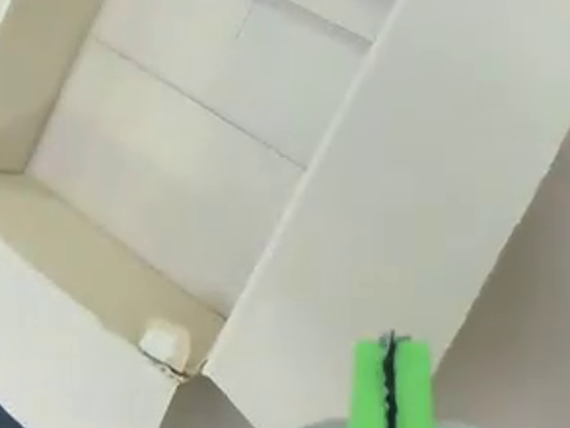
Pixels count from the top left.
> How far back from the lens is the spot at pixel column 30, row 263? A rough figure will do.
430 mm.
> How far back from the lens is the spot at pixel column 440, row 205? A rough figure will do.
302 mm.
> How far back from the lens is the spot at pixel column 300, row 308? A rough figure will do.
354 mm.
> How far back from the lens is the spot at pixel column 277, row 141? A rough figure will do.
483 mm.
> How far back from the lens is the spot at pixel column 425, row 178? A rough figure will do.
312 mm.
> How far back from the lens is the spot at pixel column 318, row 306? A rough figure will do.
345 mm.
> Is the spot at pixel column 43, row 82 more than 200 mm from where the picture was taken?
Yes.
